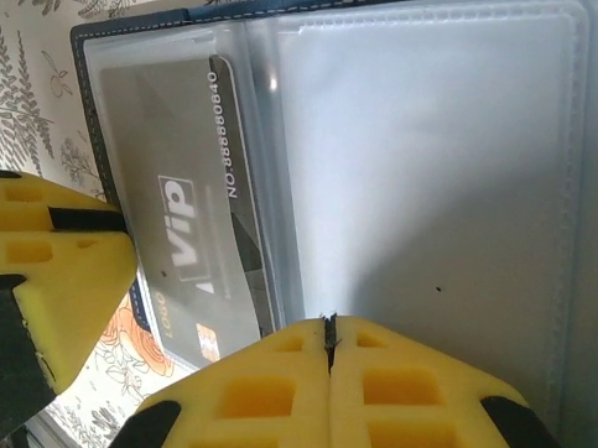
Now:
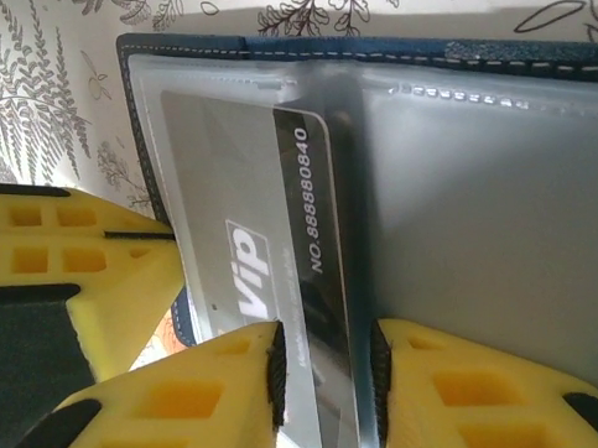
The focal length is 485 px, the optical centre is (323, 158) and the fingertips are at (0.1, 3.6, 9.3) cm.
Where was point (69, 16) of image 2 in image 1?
[30, 19]
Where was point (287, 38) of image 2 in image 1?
[224, 5]
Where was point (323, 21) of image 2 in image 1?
out of view
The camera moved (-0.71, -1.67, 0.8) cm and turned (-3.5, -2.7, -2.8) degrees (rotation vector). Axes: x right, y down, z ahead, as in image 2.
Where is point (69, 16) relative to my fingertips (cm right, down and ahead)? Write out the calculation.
Match in image 1: (30, 19)
Lens distortion: small
Corrected for the turn = (30, 19) rotated by (3.5, 2.7, 2.8) degrees = (63, -23)
Parallax in y = -23 - 16 = -39 px
Pixels from centre = -23 - 158 = -181 px
Depth = (focal length * move down - pixels from centre * move ahead) / parallax = (485 * (-1.67) - (-181) * 0.8) / (-39) = (-809.95 - (-144.8)) / (-39) = -665.15 / (-39) = 17.1 cm
Right of the camera = (x - centre x) * depth / focal length = (69 - 323) * 17.1 / 485 = -9.0 cm
Down from the camera = (y - centre y) * depth / focal length = (16 - 158) * 17.1 / 485 = -5.0 cm
From the fingertips = (right, down, depth) - fingertips = (-9.0, -5.0, 17.1) - (0.1, 3.6, 9.3) = (-9.1, -8.6, 7.8) cm
If I closed now, would that point be between the fingertips? no
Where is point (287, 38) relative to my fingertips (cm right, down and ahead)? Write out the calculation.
Match in image 1: (224, 5)
Lens distortion: small
Corrected for the turn = (224, 5) rotated by (3.5, 2.7, 2.8) degrees = (254, -31)
Parallax in y = -31 - 38 = -69 px
Pixels from centre = -31 - 158 = -189 px
Depth = (focal length * move down - pixels from centre * move ahead) / parallax = (485 * (-1.67) - (-189) * 0.8) / (-69) = (-809.95 - (-151.2)) / (-69) = -658.75 / (-69) = 9.5 cm
Right of the camera = (x - centre x) * depth / focal length = (287 - 323) * 9.5 / 485 = -0.7 cm
Down from the camera = (y - centre y) * depth / focal length = (38 - 158) * 9.5 / 485 = -2.4 cm
From the fingertips = (right, down, depth) - fingertips = (-0.7, -2.4, 9.5) - (0.1, 3.6, 9.3) = (-0.8, -6.0, 0.2) cm
If I closed now, would that point be between the fingertips? no
